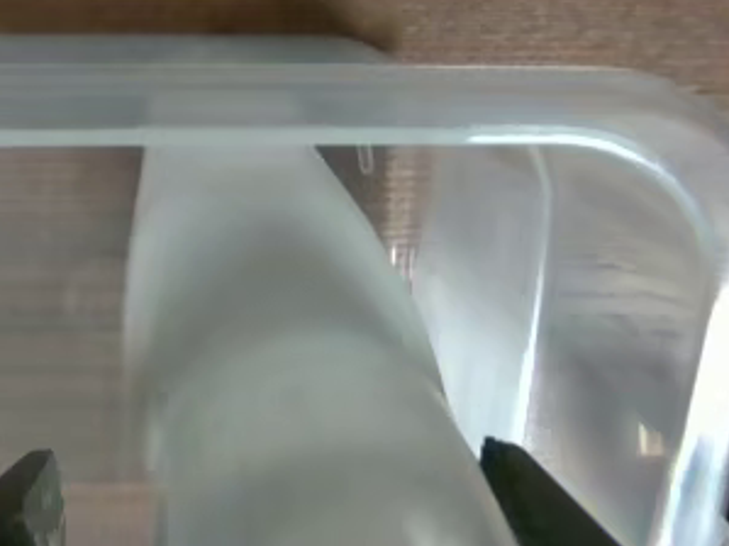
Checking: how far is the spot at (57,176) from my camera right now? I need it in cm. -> 16.3
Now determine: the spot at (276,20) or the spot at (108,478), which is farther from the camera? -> spot at (108,478)
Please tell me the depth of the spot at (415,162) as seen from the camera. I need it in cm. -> 17.9
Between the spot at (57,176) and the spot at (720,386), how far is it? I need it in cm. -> 13.1
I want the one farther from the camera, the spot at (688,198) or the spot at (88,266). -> spot at (88,266)
